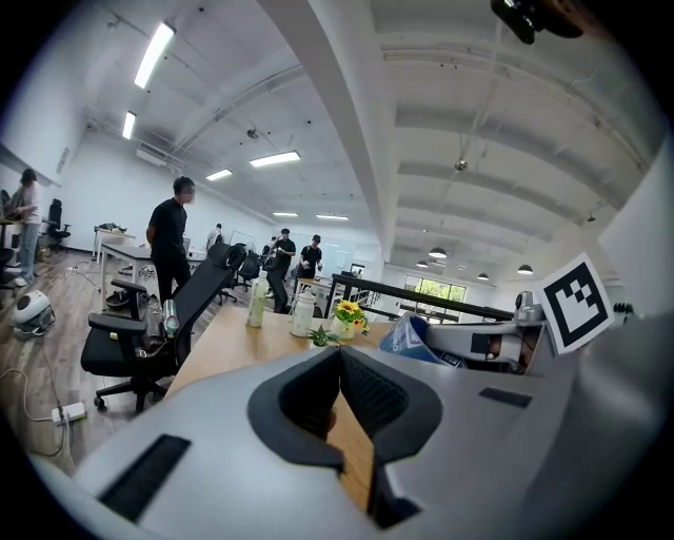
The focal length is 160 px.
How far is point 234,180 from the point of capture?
4.442 m

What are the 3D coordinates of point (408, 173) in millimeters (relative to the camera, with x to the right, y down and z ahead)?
(1539, -2095, 2968)

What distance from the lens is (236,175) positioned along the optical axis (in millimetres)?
4201

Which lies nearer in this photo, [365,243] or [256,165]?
[256,165]

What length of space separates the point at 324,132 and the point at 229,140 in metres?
2.376

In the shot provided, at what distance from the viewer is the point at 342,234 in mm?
5906

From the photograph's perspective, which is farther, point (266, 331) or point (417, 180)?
point (417, 180)

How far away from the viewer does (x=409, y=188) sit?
3.506m

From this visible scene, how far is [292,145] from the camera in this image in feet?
9.645

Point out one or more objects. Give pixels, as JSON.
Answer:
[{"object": "roll", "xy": [413, 339]}]

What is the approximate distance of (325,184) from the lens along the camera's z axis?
4283 millimetres

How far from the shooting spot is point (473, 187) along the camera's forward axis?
2.679 metres

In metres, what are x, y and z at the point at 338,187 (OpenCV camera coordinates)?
(0.047, -2.427, 4.338)

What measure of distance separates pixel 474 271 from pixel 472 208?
2921 millimetres

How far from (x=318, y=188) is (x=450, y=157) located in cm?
359.0

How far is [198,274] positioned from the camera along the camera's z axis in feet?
2.720

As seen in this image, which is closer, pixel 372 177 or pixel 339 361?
pixel 339 361

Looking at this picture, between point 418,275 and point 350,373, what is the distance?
6.191 metres
